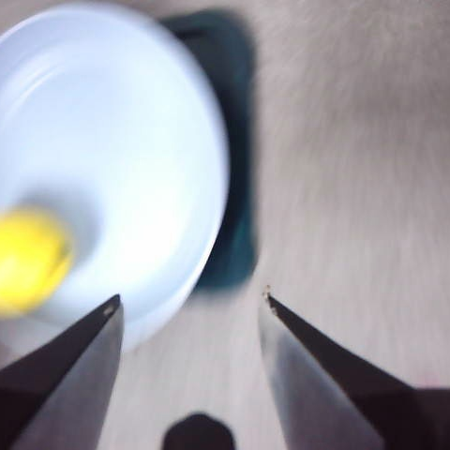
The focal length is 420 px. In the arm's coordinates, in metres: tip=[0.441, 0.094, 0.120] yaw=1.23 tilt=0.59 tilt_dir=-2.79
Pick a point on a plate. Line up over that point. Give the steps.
Plate: pixel (119, 122)
Going straight down, the gripper lands at: (267, 283)
Offset right in the picture ≈ -0.083 m
Offset up in the picture ≈ 0.094 m
Picture right, in the arm's axes = (cos(yaw), sin(yaw)) = (cos(1.23), sin(1.23)) = (0.334, 0.942)
Picture up, in the arm's axes = (-sin(yaw), cos(yaw)) = (-0.942, 0.334)
Move = offset right × picture right + offset up × picture up = -0.083 × (0.334, 0.942) + 0.094 × (-0.942, 0.334) = (-0.116, -0.047) m
Target = tip + move = (0.441, 0.094) + (-0.116, -0.047) = (0.325, 0.047) m
Length of the move = √((-0.116)² + (-0.047)²) = 0.125 m
Lined up before the move (within 0.02 m)? 0.125 ≥ 0.02, so no
